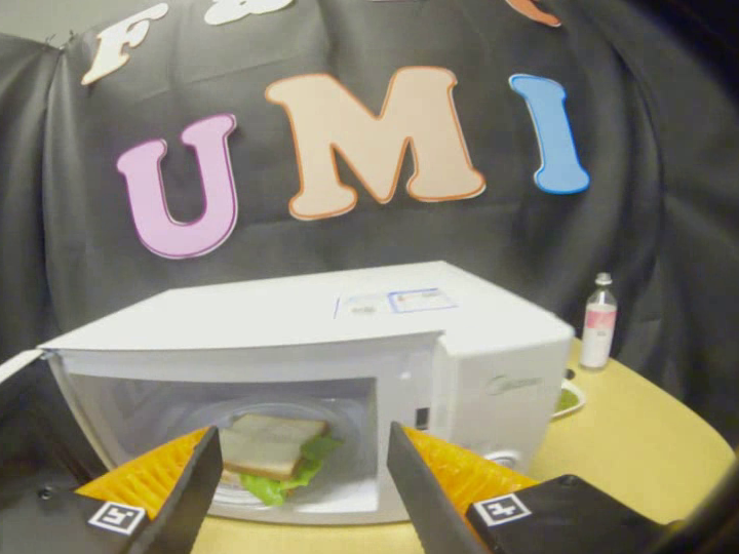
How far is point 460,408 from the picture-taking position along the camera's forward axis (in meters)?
0.20

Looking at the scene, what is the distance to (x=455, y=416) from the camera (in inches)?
7.99

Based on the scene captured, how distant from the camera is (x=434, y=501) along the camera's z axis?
82 millimetres

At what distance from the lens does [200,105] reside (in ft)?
1.73

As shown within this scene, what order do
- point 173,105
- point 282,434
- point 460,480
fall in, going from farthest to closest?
point 173,105 → point 282,434 → point 460,480

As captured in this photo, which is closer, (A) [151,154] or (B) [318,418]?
(B) [318,418]

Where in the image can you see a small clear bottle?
(597, 321)

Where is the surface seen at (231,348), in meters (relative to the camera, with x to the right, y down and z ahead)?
(-0.099, 0.059, 0.217)

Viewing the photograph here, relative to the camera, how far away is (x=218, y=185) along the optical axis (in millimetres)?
567

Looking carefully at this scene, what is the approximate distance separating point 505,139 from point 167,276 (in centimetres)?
77.9

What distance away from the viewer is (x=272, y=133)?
0.56m

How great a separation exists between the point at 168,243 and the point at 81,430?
48.0 centimetres

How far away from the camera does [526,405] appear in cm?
20.2

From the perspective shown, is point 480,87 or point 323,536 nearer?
point 323,536

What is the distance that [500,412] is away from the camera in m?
0.20

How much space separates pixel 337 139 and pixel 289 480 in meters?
0.61

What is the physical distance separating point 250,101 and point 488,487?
714mm

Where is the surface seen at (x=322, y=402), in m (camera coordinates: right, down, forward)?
(-0.065, 0.217, 0.462)
